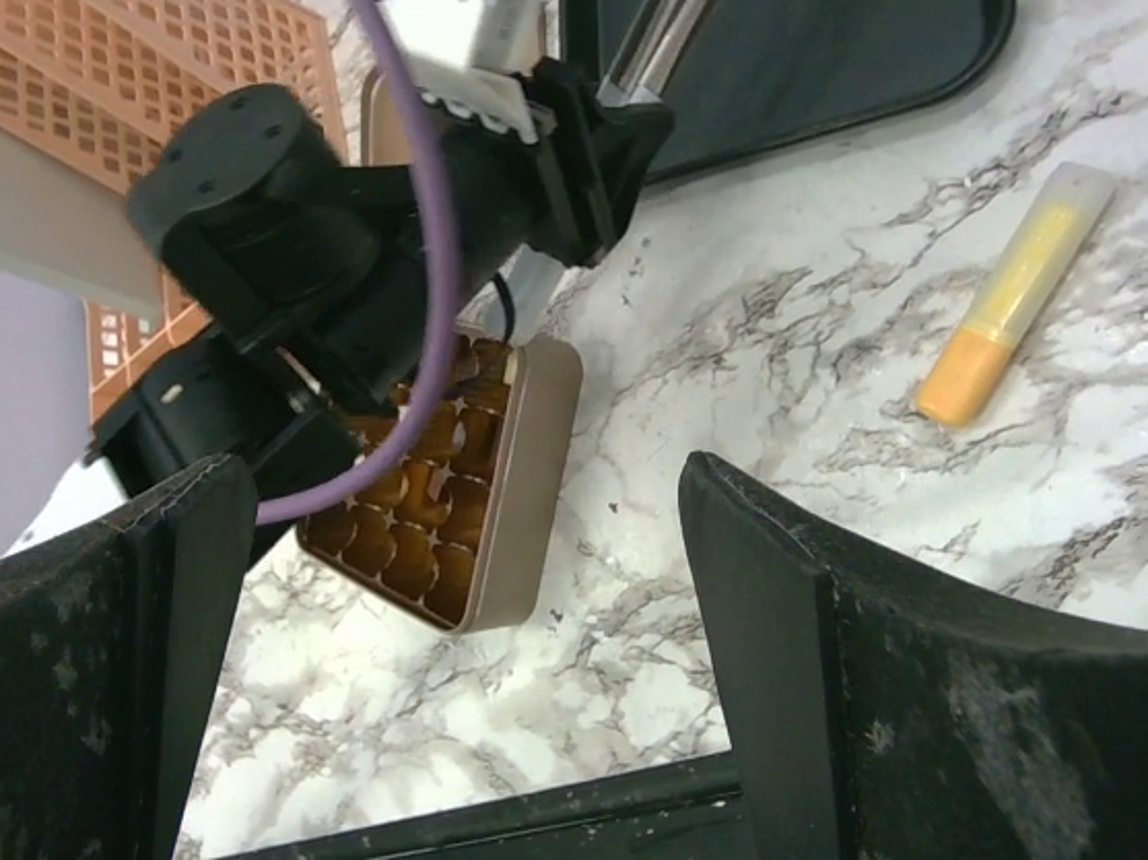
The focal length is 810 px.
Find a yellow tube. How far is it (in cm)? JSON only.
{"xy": [1072, 201], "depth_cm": 32.7}
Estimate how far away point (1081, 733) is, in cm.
4.9
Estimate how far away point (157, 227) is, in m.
0.247
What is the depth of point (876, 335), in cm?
38.6
